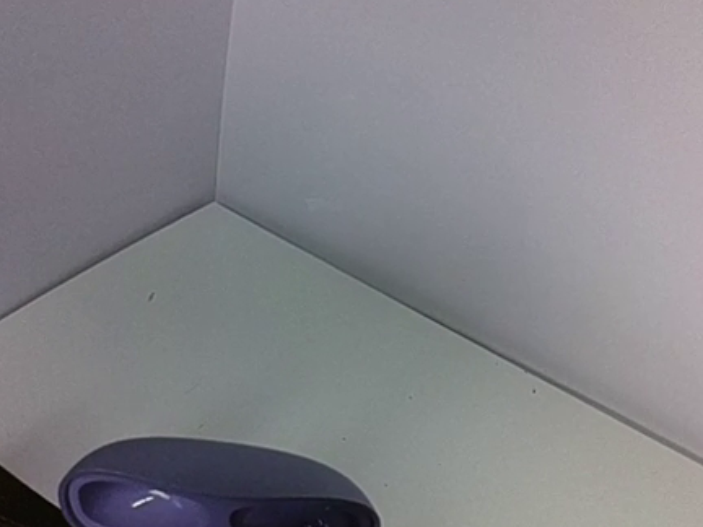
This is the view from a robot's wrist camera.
| pixel (x=352, y=381) depth value | 55.2 cm |
| spatial distance pixel (x=565, y=171) to pixel (x=170, y=474) | 49.9 cm |
| estimated depth of pixel (x=142, y=220) | 67.3 cm |
